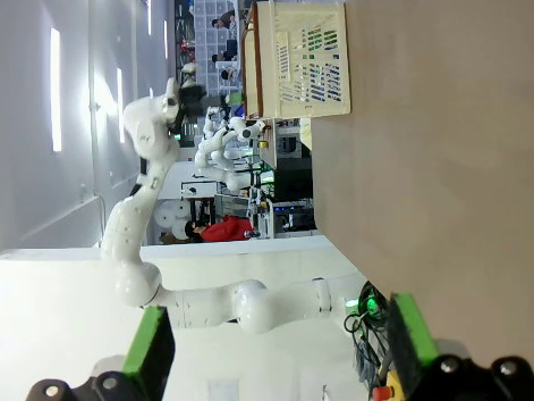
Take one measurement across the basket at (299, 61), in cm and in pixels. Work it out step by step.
Physical span ≈ 23.5 cm
Opposite edges: (293, 3), (299, 117)
Span in the image = √((299 − 293)² + (117 − 3)²) = 114 px
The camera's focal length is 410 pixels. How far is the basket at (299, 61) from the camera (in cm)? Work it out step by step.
Depth = focal length × physical span ÷ span in the image = 410 × 23.5 ÷ 114 = 84.5 cm
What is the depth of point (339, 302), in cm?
106.7
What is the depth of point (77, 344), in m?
1.529
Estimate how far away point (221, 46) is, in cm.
537.0
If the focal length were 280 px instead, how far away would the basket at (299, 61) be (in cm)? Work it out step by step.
Depth = focal length × physical span ÷ span in the image = 280 × 23.5 ÷ 114 = 57.7 cm
